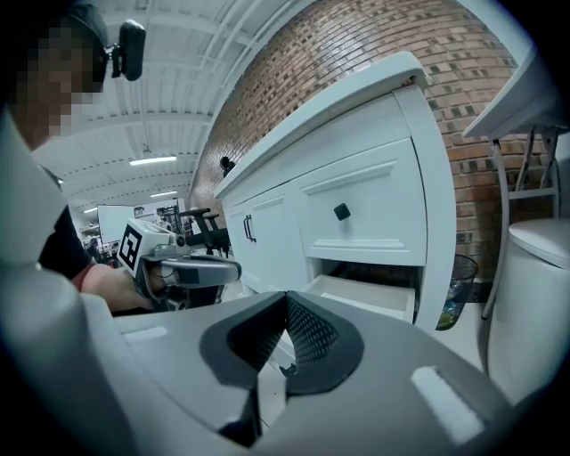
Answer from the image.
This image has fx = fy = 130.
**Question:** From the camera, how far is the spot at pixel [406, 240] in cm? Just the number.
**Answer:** 18.2

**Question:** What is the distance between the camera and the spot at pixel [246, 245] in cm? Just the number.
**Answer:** 67.3

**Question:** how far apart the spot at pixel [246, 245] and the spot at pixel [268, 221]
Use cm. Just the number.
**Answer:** 26.6

